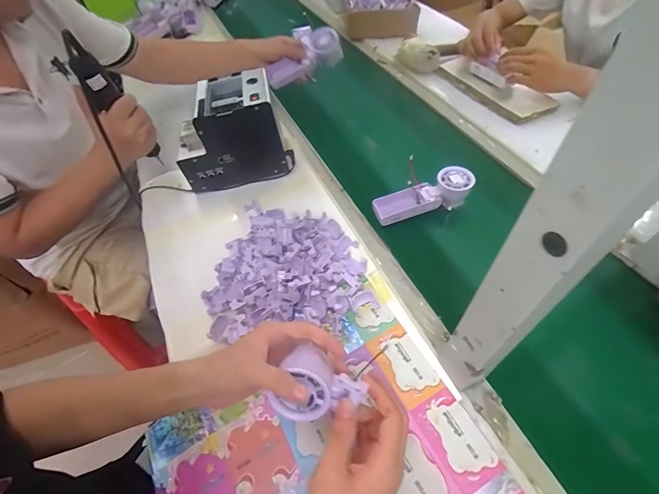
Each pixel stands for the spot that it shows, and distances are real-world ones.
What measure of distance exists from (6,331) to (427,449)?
1307 millimetres

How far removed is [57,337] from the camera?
3.756ft

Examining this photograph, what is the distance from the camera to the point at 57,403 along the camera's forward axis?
1.025ft

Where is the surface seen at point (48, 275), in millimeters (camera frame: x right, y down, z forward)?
(-610, 63, 731)

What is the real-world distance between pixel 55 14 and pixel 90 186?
0.981 feet

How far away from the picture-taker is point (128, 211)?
79.2 centimetres

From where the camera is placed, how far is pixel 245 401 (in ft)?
1.306

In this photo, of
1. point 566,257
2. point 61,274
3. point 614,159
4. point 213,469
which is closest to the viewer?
point 614,159

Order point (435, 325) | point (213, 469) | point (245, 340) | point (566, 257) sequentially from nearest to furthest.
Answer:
point (566, 257)
point (245, 340)
point (213, 469)
point (435, 325)

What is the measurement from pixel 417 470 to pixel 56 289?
34.15 inches

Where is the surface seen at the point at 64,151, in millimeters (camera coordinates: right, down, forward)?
(-510, -185, 648)

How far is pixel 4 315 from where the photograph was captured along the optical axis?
101.3cm

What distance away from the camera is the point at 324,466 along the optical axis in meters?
0.271

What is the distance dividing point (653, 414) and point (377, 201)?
444 millimetres

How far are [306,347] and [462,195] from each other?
14.81 inches

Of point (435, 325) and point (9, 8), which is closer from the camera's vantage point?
point (435, 325)

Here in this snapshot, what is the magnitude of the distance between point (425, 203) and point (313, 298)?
251mm

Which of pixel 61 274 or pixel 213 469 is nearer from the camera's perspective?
pixel 213 469

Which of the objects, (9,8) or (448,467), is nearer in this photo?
(448,467)

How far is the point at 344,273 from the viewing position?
469mm

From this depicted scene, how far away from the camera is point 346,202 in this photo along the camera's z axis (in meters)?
0.588

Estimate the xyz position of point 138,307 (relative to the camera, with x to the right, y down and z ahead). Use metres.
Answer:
(-0.423, 0.135, 0.744)

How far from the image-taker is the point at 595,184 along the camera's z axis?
16.1 cm
